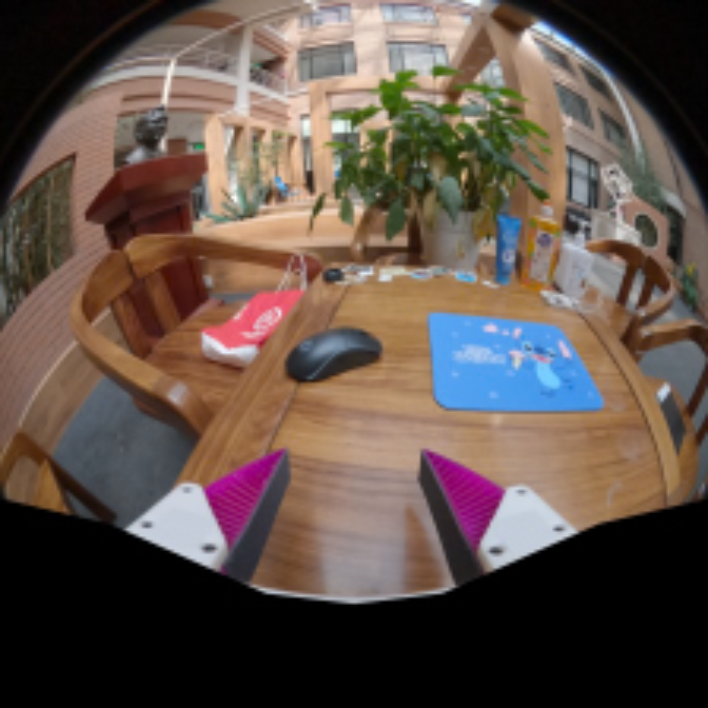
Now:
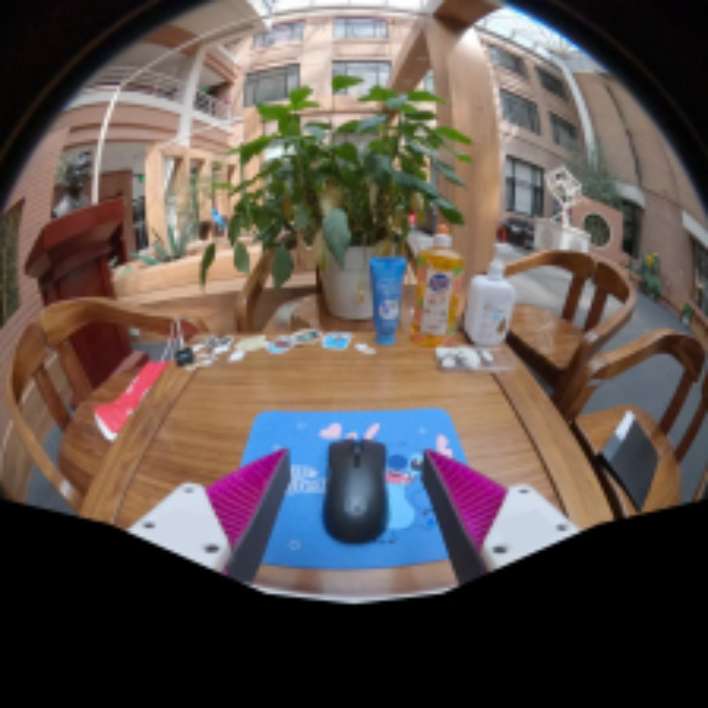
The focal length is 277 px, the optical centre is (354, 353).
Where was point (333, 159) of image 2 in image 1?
[438, 134]
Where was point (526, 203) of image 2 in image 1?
[582, 194]
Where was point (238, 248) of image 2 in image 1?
[344, 202]
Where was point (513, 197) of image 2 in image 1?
[571, 187]
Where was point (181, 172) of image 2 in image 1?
[242, 140]
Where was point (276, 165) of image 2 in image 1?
[383, 134]
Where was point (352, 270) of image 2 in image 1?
[454, 231]
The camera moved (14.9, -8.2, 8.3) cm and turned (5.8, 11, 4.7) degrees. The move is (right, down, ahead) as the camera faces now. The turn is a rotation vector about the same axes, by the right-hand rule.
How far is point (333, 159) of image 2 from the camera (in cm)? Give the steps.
Same point in image 1: (438, 134)
Lens distortion: too large to triangulate
Estimated depth ≈ 72.8 cm
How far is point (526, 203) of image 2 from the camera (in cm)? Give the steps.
Same point in image 1: (582, 194)
Lens distortion: too large to triangulate
Estimated depth ≈ 523.3 cm
